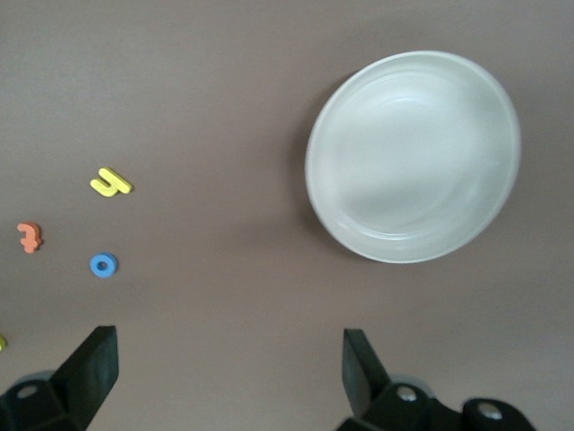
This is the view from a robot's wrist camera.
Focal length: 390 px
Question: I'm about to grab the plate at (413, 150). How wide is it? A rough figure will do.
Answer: 20 centimetres

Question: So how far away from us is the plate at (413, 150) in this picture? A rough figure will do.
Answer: 37 centimetres

